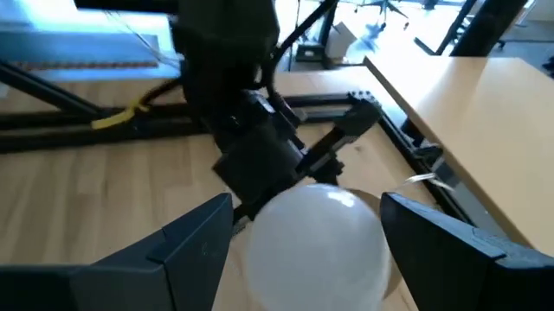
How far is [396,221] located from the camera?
93 millimetres

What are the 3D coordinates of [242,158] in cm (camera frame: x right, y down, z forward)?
(-2.3, 0.1, 16.5)

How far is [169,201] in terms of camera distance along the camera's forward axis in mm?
416

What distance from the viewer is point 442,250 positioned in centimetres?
7.1

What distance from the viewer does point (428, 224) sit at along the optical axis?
7.7 centimetres

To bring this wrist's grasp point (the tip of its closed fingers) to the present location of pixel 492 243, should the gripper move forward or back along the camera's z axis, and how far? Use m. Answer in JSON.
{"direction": "back", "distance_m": 0.044}

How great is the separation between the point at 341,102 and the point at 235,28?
501 millimetres

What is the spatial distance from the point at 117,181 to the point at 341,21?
253.3cm

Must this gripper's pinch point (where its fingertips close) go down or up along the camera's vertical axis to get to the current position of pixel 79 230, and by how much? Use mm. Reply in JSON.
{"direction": "down", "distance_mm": 79}

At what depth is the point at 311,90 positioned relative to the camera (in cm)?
66.2

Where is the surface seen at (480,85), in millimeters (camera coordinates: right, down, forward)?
(627, -223, 877)

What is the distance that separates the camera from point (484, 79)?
0.912 metres

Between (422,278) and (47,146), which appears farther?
(47,146)

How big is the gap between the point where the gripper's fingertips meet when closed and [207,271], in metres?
0.046

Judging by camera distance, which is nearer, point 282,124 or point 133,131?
point 282,124

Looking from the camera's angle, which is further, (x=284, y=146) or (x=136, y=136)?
(x=136, y=136)

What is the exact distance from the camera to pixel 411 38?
2928 millimetres

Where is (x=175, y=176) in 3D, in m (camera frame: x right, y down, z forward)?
(-0.171, 0.032, 0.447)

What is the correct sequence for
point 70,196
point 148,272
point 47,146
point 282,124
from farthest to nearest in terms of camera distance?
point 47,146 → point 70,196 → point 282,124 → point 148,272

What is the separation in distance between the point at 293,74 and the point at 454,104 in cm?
45.9

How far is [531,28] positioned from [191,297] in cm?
468.3

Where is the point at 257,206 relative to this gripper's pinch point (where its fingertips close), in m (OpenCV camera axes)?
(-0.030, 0.020, 0.110)

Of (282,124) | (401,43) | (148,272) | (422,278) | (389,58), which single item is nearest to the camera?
(148,272)

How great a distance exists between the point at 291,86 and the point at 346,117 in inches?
18.27

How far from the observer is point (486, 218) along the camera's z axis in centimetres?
50.9

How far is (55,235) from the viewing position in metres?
0.358

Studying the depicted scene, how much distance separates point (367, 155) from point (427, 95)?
370 mm
